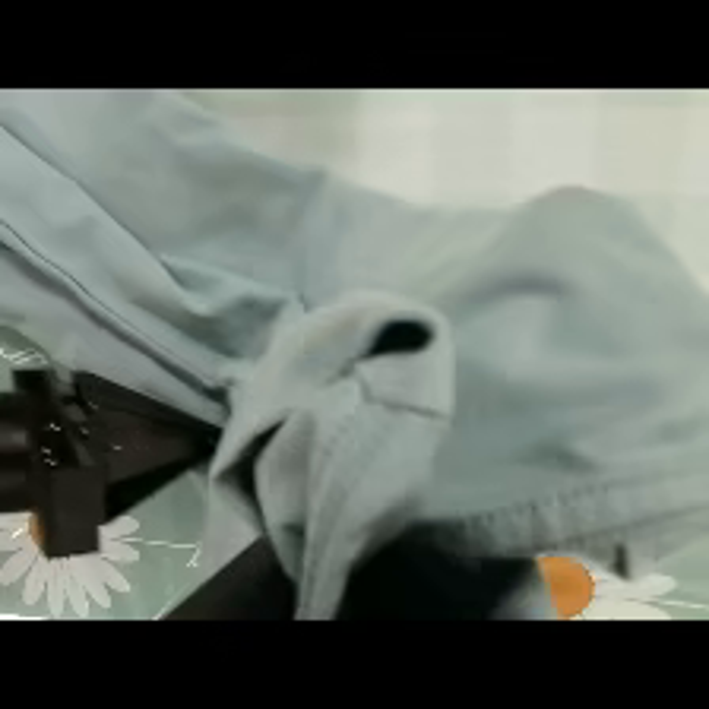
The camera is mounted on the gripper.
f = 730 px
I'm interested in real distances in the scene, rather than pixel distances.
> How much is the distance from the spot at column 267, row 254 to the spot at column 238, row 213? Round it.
About 3 centimeters
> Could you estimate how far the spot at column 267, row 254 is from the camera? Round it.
About 40 centimeters
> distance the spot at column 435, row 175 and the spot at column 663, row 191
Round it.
About 11 centimeters
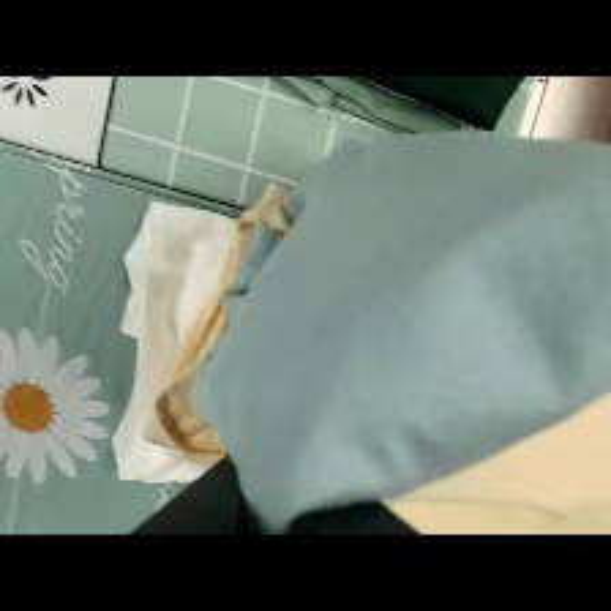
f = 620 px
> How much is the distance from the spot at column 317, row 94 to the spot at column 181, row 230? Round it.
About 14 centimeters
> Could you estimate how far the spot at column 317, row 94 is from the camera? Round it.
About 45 centimeters
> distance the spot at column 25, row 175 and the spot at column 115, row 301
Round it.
About 11 centimeters
